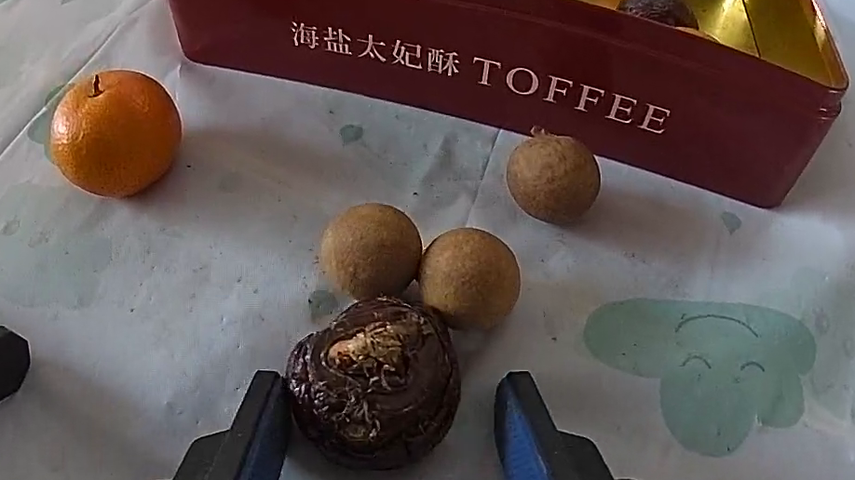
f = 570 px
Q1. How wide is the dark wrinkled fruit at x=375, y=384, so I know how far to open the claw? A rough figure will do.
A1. 3 centimetres

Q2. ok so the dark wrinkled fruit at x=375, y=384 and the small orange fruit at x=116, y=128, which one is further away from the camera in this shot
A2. the small orange fruit

